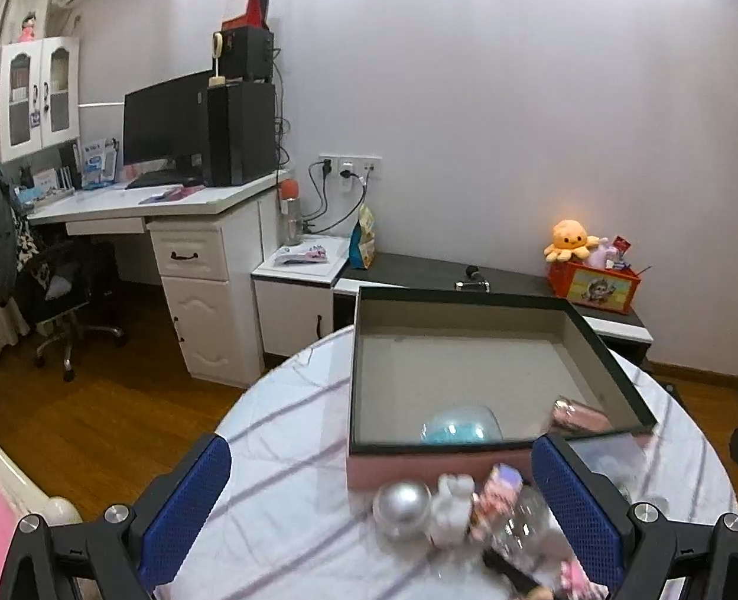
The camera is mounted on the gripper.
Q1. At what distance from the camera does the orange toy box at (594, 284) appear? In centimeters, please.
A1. I'd say 114.8 centimeters.

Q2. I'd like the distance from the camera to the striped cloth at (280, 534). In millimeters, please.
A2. 218 millimeters, roughly.

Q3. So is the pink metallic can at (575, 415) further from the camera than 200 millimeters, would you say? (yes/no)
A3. yes

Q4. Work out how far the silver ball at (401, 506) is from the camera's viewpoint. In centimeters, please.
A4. 21.4 centimeters, roughly.

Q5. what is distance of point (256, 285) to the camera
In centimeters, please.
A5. I'd estimate 125.5 centimeters.

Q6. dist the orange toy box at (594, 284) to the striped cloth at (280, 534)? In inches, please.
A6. I'd say 51.5 inches.

